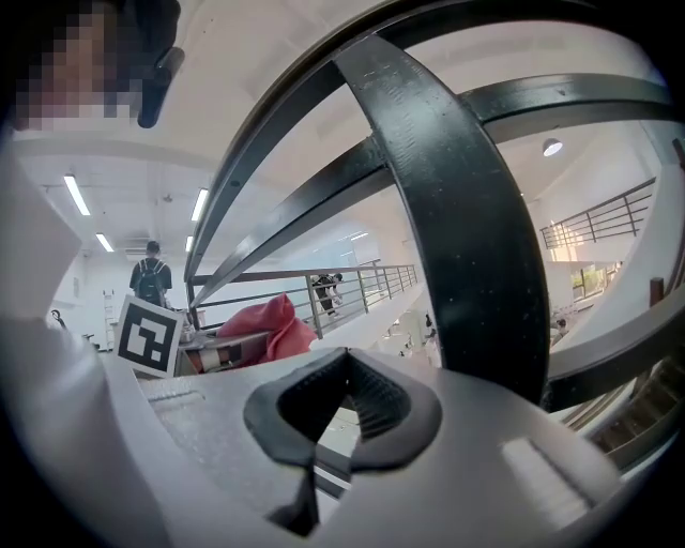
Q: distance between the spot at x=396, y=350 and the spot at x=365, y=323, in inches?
67.0
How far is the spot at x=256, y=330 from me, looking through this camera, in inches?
8.0
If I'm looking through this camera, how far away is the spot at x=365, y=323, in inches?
93.3
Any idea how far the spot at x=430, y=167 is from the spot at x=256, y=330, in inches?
10.2
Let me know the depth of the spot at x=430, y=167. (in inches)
2.9
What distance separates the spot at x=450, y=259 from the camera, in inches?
3.0
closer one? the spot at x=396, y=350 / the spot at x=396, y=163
spot at x=396, y=163
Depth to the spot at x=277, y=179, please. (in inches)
68.4
